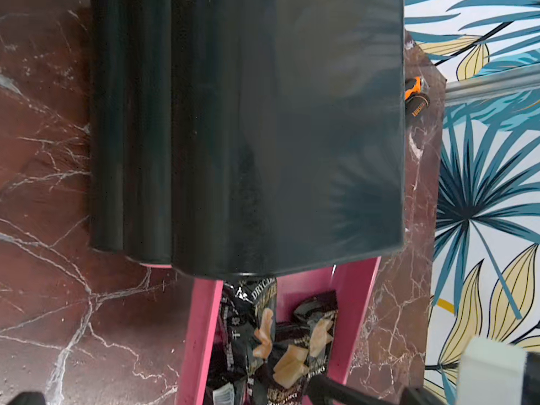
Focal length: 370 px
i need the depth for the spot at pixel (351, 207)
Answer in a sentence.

The spot at pixel (351, 207) is at a depth of 0.235 metres.

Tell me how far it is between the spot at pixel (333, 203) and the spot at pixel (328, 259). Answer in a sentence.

The distance separating the spot at pixel (333, 203) and the spot at pixel (328, 259) is roughly 0.030 metres.

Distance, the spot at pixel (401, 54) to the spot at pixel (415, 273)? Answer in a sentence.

The distance separating the spot at pixel (401, 54) and the spot at pixel (415, 273) is roughly 0.565 metres.

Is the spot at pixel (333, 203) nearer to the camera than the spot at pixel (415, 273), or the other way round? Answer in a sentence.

Of the two, the spot at pixel (415, 273) and the spot at pixel (333, 203), the one nearest the camera is the spot at pixel (333, 203).

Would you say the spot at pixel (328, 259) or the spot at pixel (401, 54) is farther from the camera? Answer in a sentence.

Of the spot at pixel (328, 259) and the spot at pixel (401, 54), the more remote from the camera is the spot at pixel (401, 54).

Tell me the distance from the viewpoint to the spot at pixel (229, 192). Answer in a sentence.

The spot at pixel (229, 192) sits 0.173 metres from the camera.

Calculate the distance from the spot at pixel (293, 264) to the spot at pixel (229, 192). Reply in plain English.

Straight-line distance, the spot at pixel (293, 264) to the spot at pixel (229, 192): 0.051 metres.

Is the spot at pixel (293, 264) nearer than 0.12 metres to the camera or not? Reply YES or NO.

NO

